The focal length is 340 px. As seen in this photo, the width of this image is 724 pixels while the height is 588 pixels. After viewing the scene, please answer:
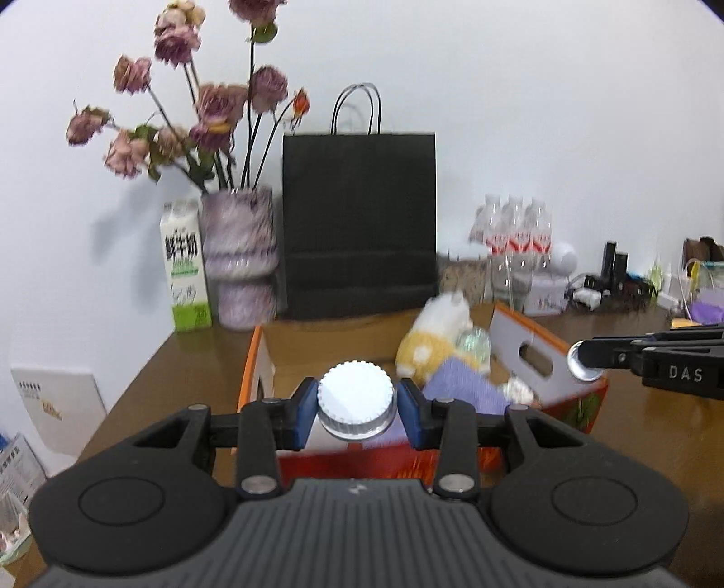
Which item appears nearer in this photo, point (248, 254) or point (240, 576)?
point (240, 576)

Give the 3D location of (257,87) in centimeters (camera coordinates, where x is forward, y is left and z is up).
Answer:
(38.6, 14.2, 30.0)

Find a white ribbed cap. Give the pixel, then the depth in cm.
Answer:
(355, 394), 15.0 cm

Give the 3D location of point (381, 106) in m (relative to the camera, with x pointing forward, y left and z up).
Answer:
(0.579, -0.043, 0.382)

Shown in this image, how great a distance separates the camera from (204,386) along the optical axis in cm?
39.4

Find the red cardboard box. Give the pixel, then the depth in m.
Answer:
(254,362), 0.318 m

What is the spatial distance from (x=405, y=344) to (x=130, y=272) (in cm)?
61.3

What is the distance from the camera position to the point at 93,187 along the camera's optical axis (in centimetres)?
54.4

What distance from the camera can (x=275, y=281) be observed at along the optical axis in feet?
1.944

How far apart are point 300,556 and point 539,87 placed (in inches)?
34.63

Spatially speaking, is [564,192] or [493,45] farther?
[564,192]

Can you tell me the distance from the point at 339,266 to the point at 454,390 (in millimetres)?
310

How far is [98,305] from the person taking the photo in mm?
625

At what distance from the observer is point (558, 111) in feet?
2.000

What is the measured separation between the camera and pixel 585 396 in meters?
0.241

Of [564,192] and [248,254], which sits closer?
[248,254]

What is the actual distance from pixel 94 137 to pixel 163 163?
0.333 meters

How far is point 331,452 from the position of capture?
200 millimetres

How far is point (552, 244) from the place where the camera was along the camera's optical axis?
70.1 cm
